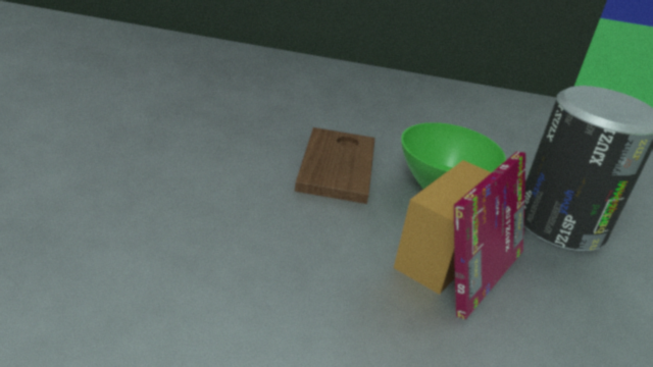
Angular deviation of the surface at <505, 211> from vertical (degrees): 17
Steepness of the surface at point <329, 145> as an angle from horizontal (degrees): 0
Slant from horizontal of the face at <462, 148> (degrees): 60
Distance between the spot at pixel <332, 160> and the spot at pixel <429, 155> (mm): 91
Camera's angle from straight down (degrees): 58
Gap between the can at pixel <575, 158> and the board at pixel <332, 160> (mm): 122
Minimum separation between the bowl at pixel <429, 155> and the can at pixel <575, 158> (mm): 20
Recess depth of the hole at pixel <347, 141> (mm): 5
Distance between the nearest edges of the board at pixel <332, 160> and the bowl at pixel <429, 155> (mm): 29
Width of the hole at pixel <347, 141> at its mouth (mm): 21
